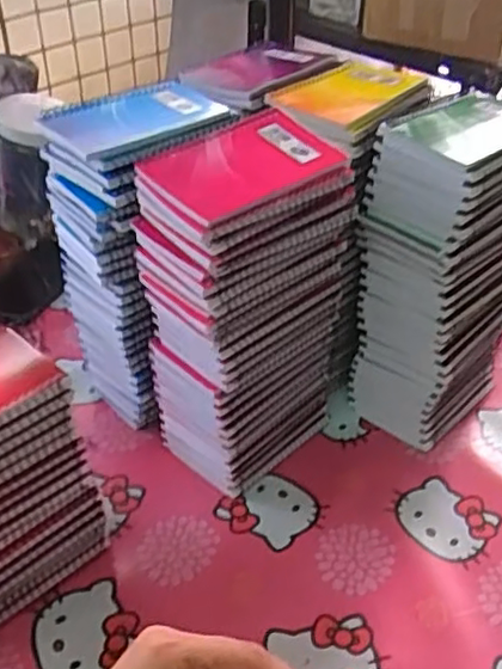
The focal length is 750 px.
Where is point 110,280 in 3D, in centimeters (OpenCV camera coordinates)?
(-11.4, -4.4, 61.9)

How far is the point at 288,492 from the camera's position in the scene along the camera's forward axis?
0.652m

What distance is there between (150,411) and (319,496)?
178mm

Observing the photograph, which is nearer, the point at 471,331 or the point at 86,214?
the point at 86,214

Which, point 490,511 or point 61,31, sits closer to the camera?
point 490,511

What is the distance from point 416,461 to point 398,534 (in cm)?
8.3

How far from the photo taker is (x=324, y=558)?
602 millimetres

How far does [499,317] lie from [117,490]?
38.2cm

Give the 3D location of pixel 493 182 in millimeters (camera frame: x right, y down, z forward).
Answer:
(179, -112, 548)

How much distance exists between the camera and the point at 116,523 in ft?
2.064

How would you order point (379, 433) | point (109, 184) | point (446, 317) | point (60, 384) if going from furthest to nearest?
point (379, 433) > point (446, 317) > point (109, 184) > point (60, 384)

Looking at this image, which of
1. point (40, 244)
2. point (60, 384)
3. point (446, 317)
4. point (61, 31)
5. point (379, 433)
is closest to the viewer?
point (60, 384)

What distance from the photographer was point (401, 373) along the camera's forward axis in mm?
669

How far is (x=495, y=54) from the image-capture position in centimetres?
102.6

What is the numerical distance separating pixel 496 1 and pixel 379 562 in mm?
761

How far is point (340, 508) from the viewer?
639 mm

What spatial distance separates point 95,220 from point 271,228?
0.146 meters

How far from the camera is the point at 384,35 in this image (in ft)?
3.576

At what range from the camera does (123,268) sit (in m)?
0.611

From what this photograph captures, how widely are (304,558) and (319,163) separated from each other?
31.1cm

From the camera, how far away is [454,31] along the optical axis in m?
1.029

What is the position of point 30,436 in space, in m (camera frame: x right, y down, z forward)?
(-0.144, 0.067, 0.498)
